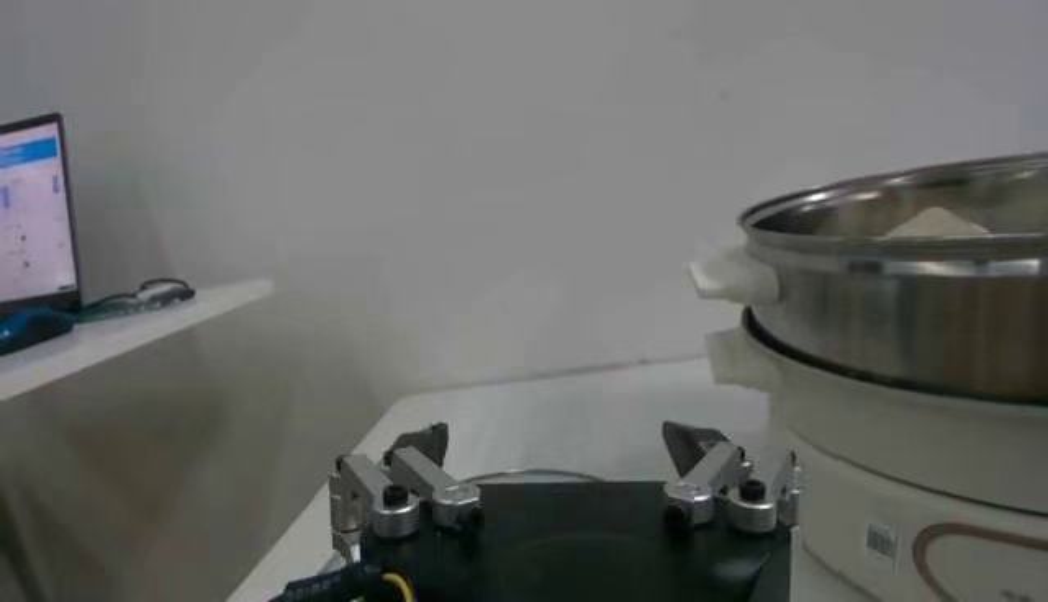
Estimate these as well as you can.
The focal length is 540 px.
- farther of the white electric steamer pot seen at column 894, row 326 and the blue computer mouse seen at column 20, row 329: blue computer mouse
